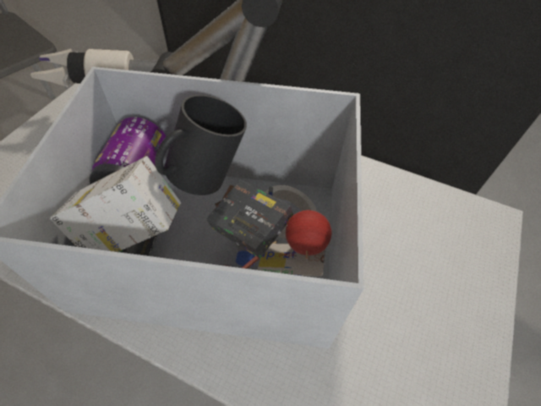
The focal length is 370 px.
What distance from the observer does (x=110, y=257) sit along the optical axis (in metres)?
0.373

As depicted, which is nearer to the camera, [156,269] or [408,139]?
[156,269]

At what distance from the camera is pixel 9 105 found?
1.962 meters

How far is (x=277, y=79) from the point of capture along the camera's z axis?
3.538 feet

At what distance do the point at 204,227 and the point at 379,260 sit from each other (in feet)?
1.005

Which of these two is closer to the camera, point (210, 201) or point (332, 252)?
point (332, 252)

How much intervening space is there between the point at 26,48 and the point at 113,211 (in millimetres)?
1455

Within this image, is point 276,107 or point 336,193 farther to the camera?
point 336,193

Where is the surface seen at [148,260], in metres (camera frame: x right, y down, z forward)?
(-0.122, 0.057, 0.368)

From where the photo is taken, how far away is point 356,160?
1.510ft

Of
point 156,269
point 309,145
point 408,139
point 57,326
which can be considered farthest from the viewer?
point 57,326

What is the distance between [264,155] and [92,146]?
0.278 meters

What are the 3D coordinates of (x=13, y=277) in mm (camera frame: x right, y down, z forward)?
(-411, 119, 586)

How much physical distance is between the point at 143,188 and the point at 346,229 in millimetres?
257

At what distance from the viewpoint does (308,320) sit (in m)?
0.450

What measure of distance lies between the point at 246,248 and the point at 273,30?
2.341 feet

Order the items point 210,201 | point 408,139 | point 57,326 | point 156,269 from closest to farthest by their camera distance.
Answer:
1. point 156,269
2. point 210,201
3. point 408,139
4. point 57,326

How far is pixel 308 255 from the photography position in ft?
1.596

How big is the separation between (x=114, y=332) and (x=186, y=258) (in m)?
0.151

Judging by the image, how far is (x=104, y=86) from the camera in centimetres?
57.4

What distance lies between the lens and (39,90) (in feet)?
6.684

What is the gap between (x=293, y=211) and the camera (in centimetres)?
67.0

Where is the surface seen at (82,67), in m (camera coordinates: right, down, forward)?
(-0.355, -0.256, 0.694)
